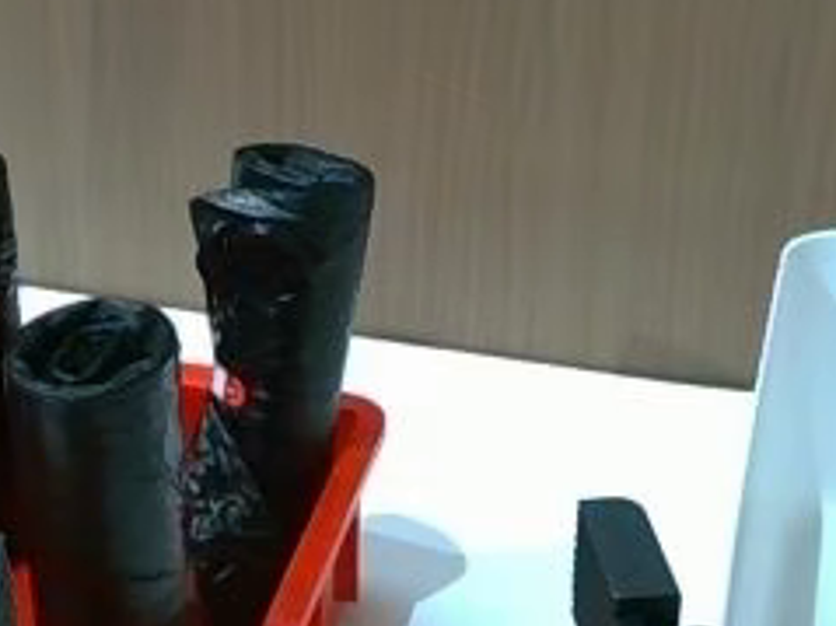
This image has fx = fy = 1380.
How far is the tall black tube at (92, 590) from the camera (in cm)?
33.8
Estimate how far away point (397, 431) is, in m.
0.59
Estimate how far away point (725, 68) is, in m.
0.56
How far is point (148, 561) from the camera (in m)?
0.33
